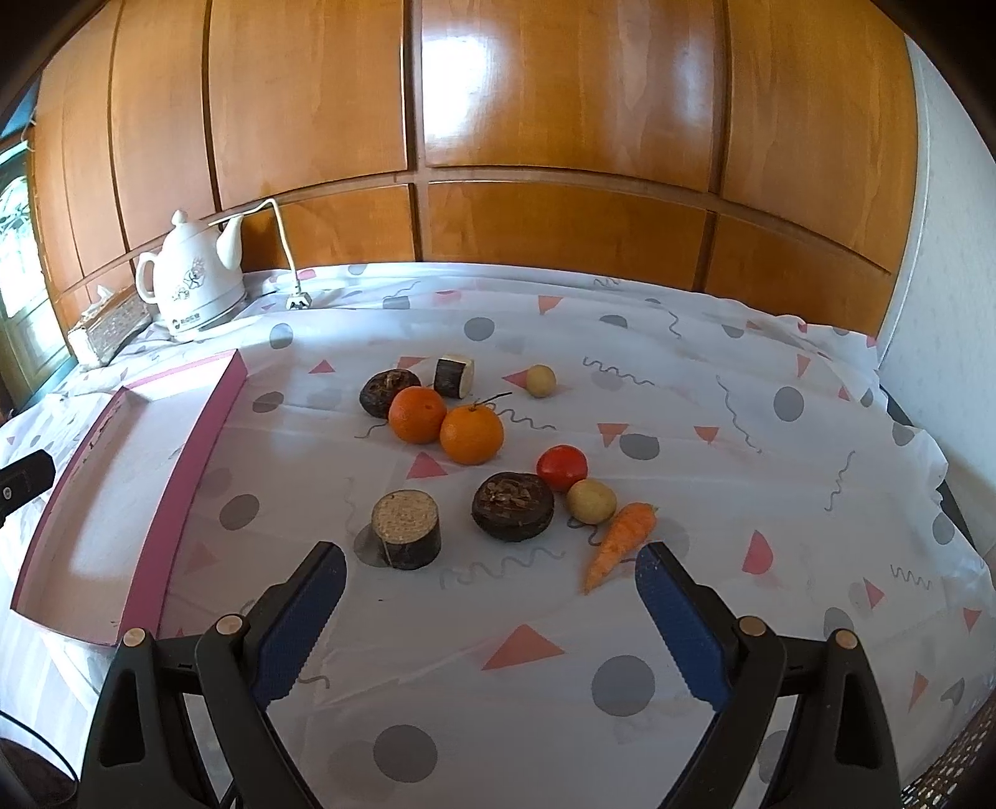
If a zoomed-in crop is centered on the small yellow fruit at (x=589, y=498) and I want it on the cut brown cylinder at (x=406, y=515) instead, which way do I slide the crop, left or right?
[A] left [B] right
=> A
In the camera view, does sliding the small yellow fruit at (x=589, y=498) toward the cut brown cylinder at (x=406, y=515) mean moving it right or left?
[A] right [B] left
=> B
